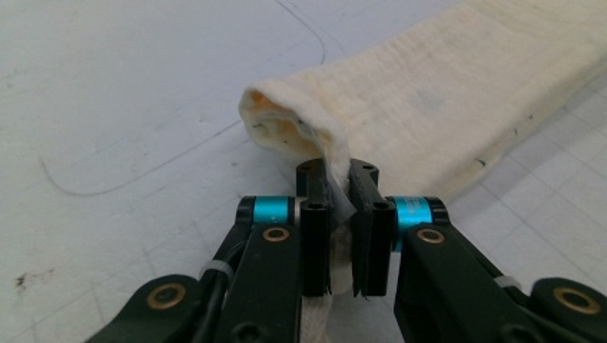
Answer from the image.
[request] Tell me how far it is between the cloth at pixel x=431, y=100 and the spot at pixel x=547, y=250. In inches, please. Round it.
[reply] ~3 inches.
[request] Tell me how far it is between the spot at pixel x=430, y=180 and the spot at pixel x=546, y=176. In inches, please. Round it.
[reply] ~2 inches.
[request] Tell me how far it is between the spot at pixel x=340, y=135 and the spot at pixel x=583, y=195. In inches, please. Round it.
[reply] ~4 inches.
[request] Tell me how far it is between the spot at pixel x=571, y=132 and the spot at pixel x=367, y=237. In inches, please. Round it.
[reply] ~5 inches.
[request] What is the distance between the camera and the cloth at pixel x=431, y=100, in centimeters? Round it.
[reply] ~14 centimeters.
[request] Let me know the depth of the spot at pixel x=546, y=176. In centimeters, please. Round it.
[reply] ~12 centimeters.
